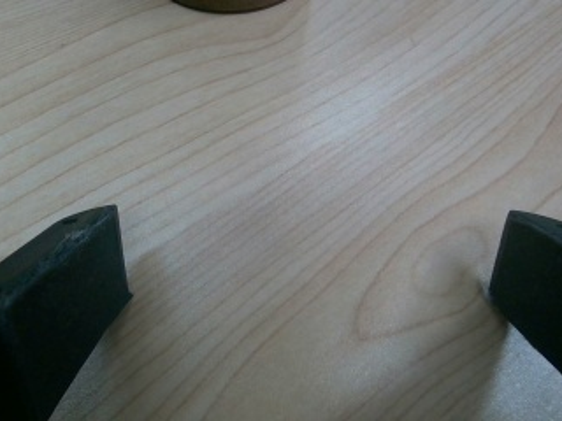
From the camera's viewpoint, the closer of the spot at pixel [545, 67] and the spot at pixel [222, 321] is the spot at pixel [222, 321].
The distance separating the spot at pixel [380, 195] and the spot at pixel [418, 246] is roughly 1.7 cm.
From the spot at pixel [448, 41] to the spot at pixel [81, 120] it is 12.5 cm.
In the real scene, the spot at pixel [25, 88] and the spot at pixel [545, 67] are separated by 17.2 cm, point to point.
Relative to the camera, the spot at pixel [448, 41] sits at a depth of 13.3 cm.
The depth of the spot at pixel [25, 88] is 12.0 cm.
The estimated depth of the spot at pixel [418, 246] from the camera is 10.0 cm.
